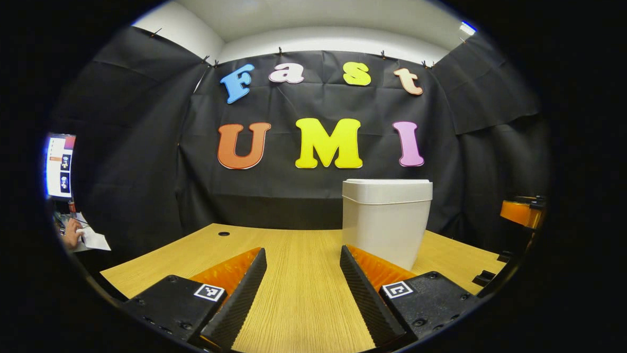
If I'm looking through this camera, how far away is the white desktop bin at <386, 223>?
0.290 m.
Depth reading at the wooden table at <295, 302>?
0.244 m.
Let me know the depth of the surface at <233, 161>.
0.774 m.
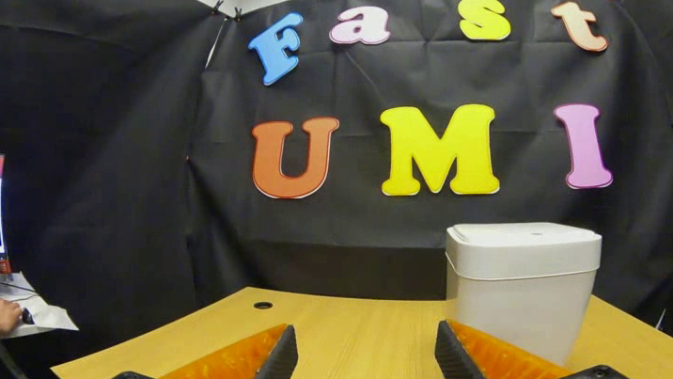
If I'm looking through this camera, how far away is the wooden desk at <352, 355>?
0.470 m.
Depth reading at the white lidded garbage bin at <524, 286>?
0.263 m.
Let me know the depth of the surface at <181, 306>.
0.878 m.
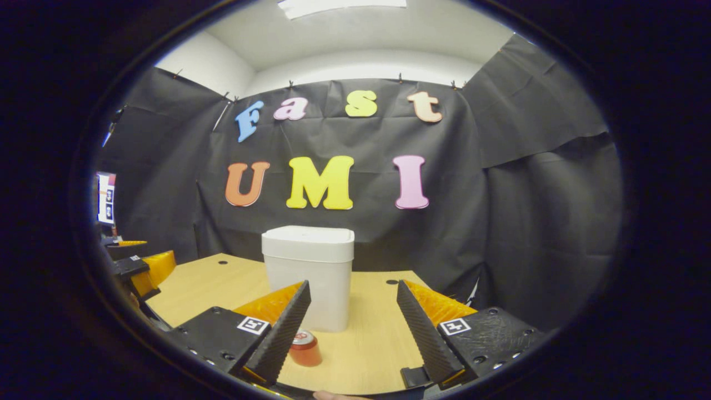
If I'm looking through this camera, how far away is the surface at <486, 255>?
0.726 m.
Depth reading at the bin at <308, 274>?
0.328 m.
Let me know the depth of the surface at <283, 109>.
0.937 m.
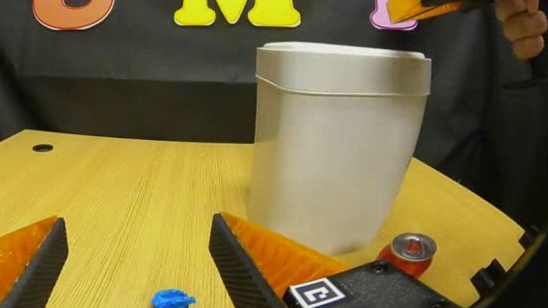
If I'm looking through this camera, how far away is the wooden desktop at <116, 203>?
0.435 m.
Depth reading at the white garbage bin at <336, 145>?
0.323 m.
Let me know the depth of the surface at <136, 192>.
0.482 m.
